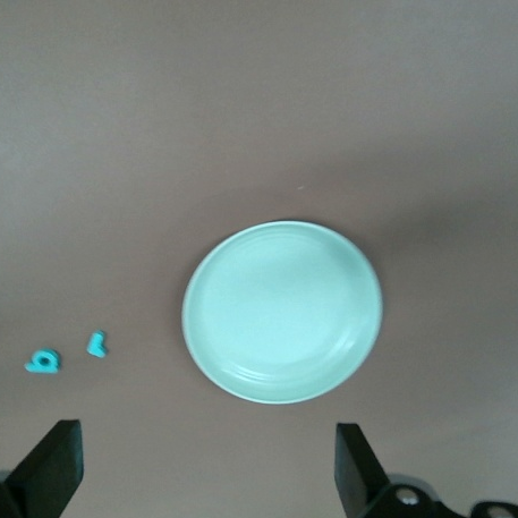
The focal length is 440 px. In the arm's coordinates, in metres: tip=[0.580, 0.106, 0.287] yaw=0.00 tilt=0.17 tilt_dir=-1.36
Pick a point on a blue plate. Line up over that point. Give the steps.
Blue plate: pixel (282, 300)
Going straight down, the gripper lands at: (217, 257)
Offset right in the image ≈ 0.066 m
Offset up in the image ≈ -0.051 m
Image right, in the arm's axes = (cos(yaw), sin(yaw)) = (cos(0.00), sin(0.00)) = (1.000, 0.000)
Image up, in the arm's axes = (-sin(yaw), cos(yaw)) = (0.000, 1.000)
Move = offset right × image right + offset up × image up = 0.066 × (1.000, 0.000) + (-0.051) × (0.000, 1.000) = (0.066, -0.051) m
New position = tip + move = (0.580, 0.106) + (0.066, -0.051) = (0.646, 0.055) m
Distance to move = √(0.066² + (-0.051)²) = 0.083 m
Lined up before the move (within 0.02 m)? 0.083 ≥ 0.02, so no
